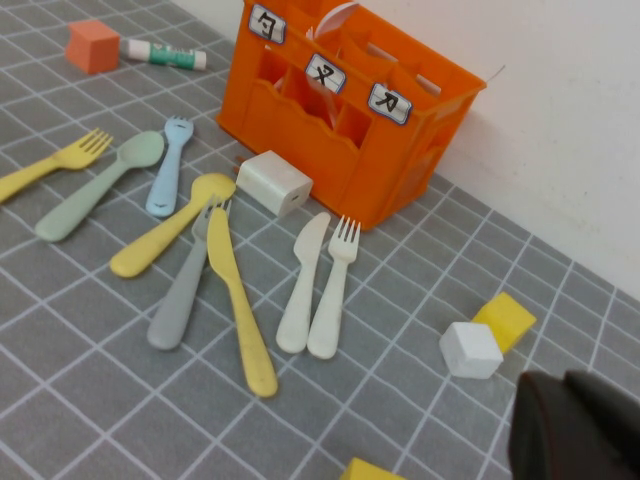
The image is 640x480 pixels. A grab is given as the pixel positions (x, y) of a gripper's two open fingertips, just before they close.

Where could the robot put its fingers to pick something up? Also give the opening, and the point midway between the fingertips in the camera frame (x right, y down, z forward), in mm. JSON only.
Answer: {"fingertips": [[59, 60], [121, 52]], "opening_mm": 68, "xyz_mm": [-218, -191, 590]}

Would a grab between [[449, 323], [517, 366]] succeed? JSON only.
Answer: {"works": true}

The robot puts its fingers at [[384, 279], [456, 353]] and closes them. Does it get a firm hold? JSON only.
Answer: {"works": false, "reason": "finger_hits_object"}

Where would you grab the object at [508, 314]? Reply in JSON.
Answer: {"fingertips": [[454, 318], [506, 371]]}

